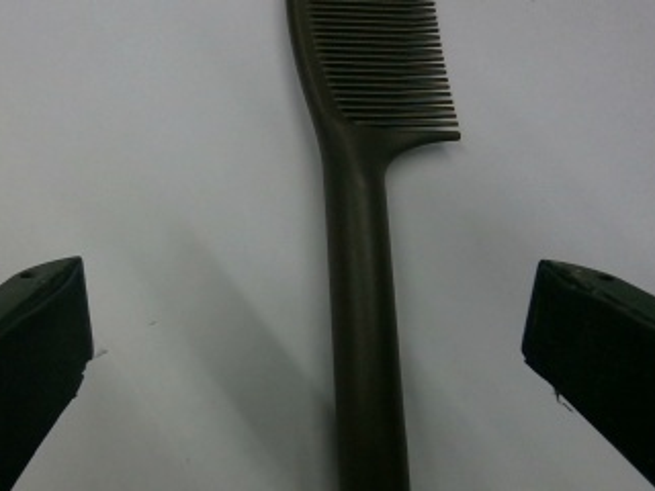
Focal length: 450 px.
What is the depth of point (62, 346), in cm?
7.7
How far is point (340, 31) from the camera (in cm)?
14.5
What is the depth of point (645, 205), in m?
0.143
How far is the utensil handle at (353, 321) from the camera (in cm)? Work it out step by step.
Physical span ≈ 1.7 cm
Opposite edges: (332, 323), (393, 319)
Span in the image = √((393 − 332)² + (323 − 319)²) = 61 px
Depth = focal length × physical span ÷ span in the image = 450 × 1.7 ÷ 61 = 12.5 cm
